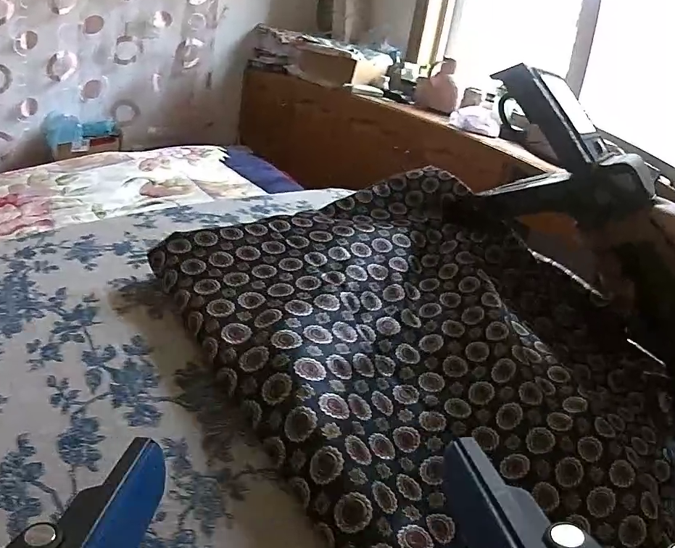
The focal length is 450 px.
What's the camera depth reading for pixel (581, 26)? Answer in m.
1.35 m from the camera.
What's the camera depth reading for pixel (402, 19)? Answer in m.
1.84 m from the camera.
What's the camera depth reading for pixel (445, 50)? Answer in m.
1.84 m from the camera.
What's the camera depth reading for pixel (141, 38)? Answer in m.
1.65 m from the camera.
What's the camera depth reading for pixel (396, 258)? Answer in m.
0.31 m from the camera.
